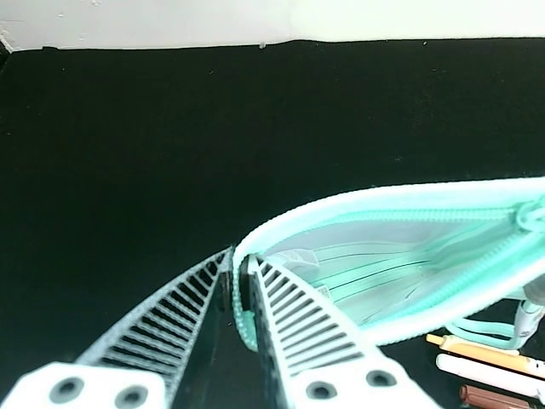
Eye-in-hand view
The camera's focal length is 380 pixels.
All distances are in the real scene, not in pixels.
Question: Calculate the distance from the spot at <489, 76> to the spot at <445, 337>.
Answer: Just about 0.270 meters.

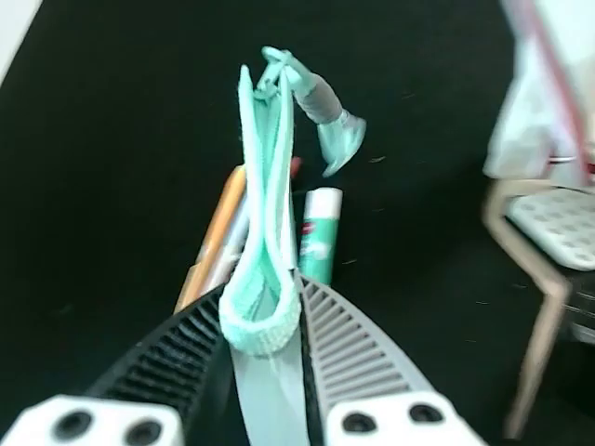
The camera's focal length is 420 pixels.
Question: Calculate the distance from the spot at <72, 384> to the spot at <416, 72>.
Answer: Just about 0.380 meters.

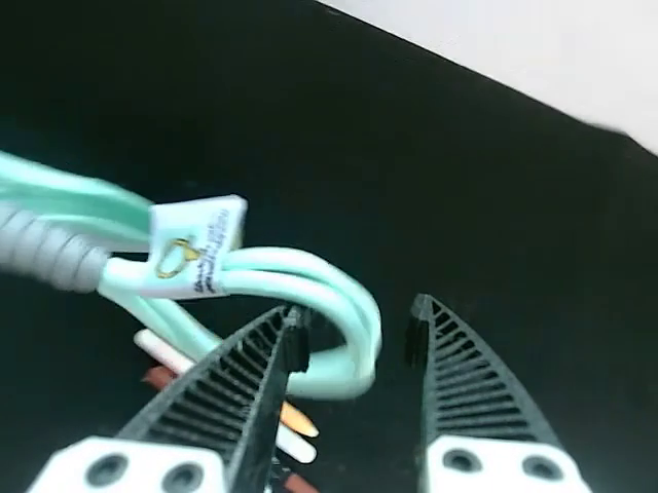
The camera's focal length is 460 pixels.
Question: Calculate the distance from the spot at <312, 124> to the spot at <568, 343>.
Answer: Just about 0.274 meters.

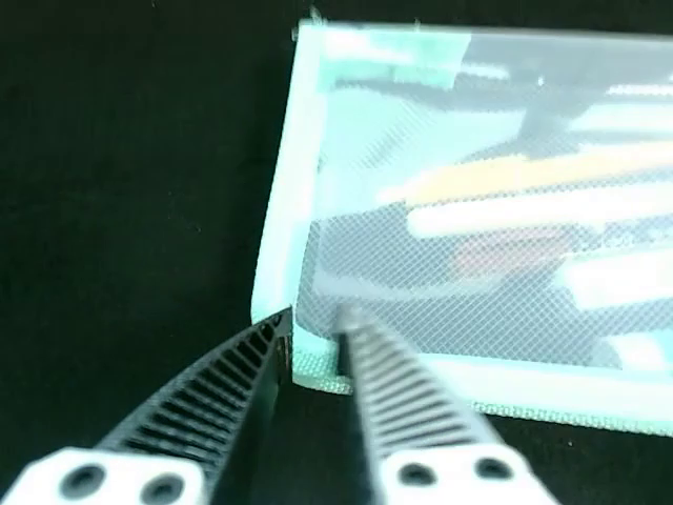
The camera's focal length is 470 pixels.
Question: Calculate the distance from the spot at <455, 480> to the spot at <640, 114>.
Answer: Just about 0.189 meters.

